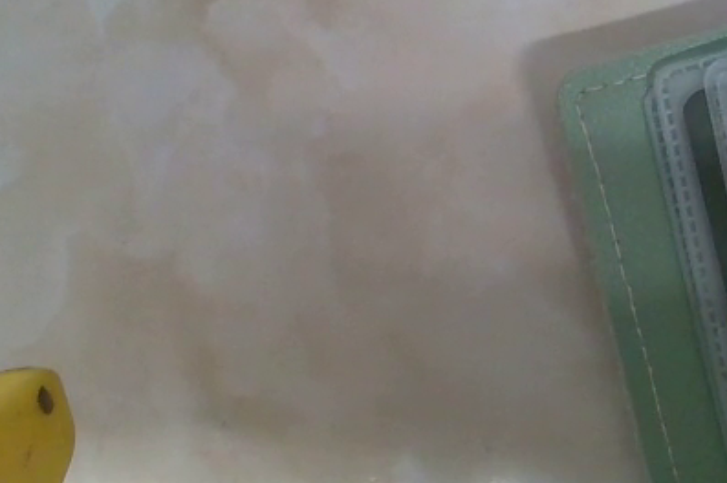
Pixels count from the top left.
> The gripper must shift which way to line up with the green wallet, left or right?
Right.
